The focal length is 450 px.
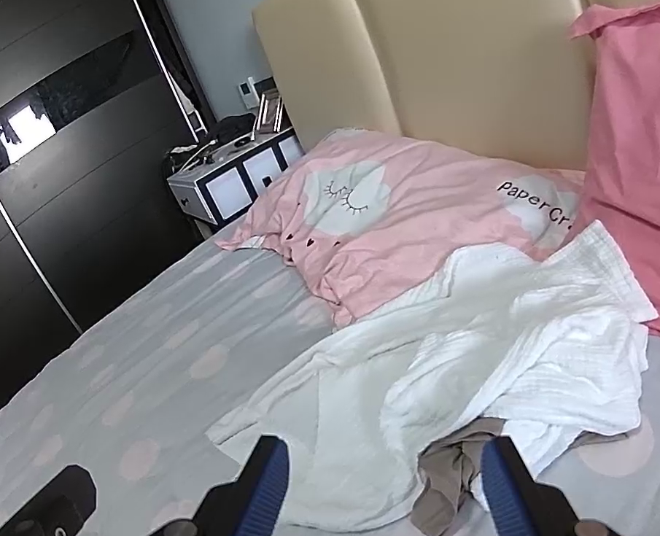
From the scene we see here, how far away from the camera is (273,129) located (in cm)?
134.2

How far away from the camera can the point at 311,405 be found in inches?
18.17

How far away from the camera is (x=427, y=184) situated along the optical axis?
70.9 centimetres

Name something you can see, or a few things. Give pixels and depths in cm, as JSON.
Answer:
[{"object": "beige headboard", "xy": [464, 32], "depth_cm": 64.0}]

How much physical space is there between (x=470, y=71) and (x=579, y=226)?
1.131ft

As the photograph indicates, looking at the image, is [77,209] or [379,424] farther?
[77,209]

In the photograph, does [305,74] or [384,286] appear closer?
[384,286]

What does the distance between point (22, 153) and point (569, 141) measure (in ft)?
6.073

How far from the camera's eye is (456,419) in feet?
1.044

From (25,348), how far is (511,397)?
1.973 meters

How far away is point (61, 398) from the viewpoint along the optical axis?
75.9cm

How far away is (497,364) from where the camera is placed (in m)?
0.327

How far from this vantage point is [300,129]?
121.8 cm

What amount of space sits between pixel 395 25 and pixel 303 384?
25.67 inches

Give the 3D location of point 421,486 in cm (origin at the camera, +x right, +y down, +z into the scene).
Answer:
(7.3, 17.8, 33.2)

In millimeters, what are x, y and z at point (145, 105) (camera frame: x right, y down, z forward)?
(-784, -698, 1705)

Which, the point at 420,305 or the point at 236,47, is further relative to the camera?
the point at 236,47

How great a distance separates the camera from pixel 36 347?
5.360ft
